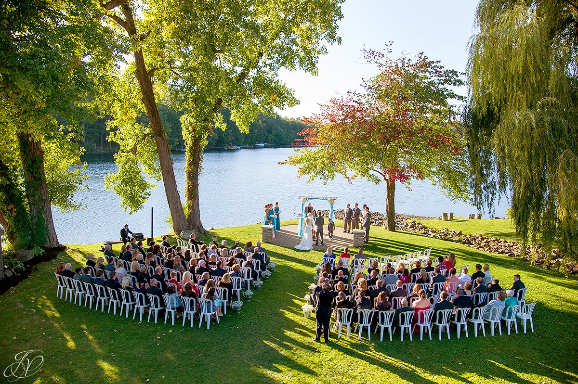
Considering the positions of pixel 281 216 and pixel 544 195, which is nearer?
pixel 544 195

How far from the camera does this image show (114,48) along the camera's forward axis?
1420 centimetres

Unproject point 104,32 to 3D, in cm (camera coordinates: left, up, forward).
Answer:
(636, 550, 1368)

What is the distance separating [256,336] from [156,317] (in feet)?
8.78

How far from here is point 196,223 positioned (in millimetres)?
20656

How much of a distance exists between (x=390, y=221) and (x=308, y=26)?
11346 millimetres

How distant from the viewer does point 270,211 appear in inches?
765

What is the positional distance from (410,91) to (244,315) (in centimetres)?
1385

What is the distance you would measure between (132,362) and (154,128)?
1311 cm

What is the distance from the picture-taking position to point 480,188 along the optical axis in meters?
14.0

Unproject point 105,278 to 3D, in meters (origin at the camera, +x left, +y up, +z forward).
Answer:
(5.22, -2.48, 11.32)

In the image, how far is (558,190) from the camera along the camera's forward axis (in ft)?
36.3

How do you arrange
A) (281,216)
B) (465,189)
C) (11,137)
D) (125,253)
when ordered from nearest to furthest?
(125,253), (11,137), (465,189), (281,216)

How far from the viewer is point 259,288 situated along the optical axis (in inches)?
490

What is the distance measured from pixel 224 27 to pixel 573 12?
492 inches

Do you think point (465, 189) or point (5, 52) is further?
point (465, 189)

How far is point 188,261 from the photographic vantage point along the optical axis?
505 inches

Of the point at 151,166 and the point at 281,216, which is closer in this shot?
the point at 151,166

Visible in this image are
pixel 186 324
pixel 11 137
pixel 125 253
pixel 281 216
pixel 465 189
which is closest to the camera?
pixel 186 324

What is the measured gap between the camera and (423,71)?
64.1 ft

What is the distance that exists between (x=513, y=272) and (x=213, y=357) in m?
11.9

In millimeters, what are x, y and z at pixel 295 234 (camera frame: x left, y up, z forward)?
(-356, -2170, 20219)

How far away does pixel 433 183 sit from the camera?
66.6ft
